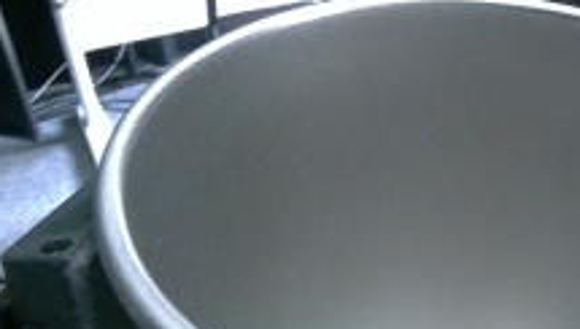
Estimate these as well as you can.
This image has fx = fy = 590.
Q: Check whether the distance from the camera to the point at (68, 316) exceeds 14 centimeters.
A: no
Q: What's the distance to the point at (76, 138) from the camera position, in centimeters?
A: roughly 183.2 centimeters
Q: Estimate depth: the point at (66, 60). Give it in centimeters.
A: roughly 192.9 centimeters
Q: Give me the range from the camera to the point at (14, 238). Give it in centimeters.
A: roughly 148.7 centimeters
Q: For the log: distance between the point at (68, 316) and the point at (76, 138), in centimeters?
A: roughly 185.9 centimeters
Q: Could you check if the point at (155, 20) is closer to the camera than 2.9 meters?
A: yes
